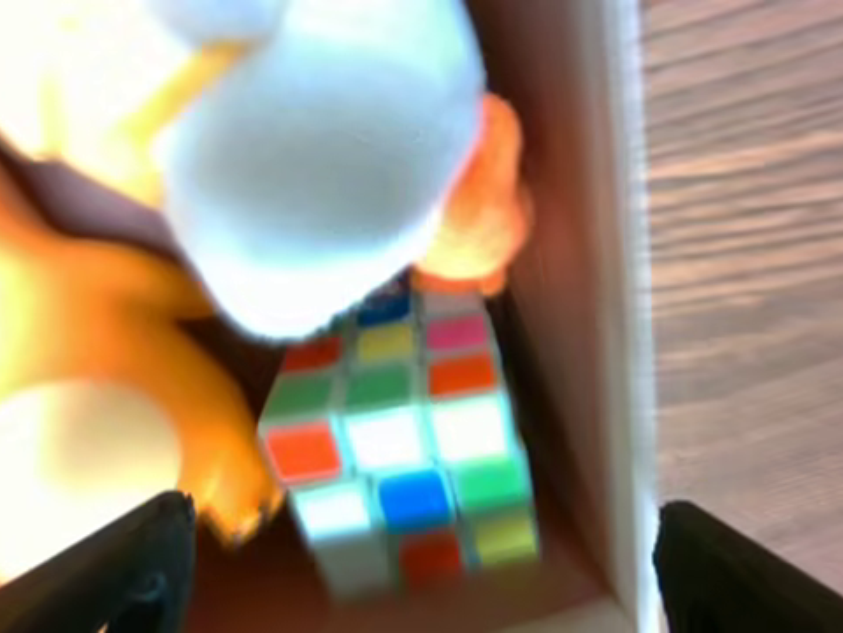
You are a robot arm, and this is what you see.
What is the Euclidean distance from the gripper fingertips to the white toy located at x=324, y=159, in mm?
66 millimetres
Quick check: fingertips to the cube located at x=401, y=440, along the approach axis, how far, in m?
0.034 metres
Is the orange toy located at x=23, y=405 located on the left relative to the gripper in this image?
yes
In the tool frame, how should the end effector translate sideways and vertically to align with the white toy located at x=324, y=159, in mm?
left by 18 millimetres / up by 52 millimetres
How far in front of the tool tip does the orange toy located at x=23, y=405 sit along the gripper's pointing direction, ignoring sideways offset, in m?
0.026 metres
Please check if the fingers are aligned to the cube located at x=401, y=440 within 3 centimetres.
yes
